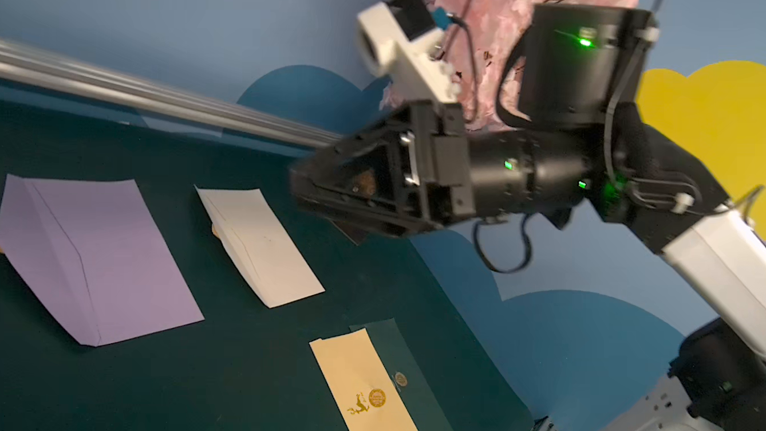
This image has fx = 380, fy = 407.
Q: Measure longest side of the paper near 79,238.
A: 20.5 cm
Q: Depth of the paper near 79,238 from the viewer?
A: 42.0 cm
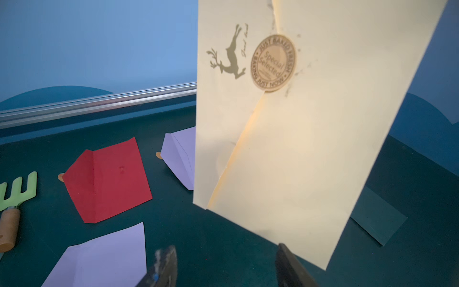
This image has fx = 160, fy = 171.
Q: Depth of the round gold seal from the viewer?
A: 9.3 cm
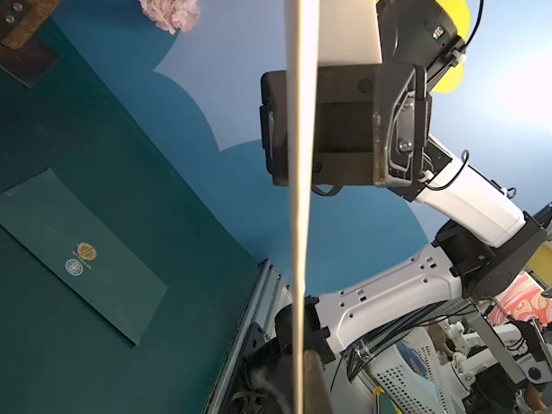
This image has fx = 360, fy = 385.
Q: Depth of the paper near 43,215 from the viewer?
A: 42.0 cm
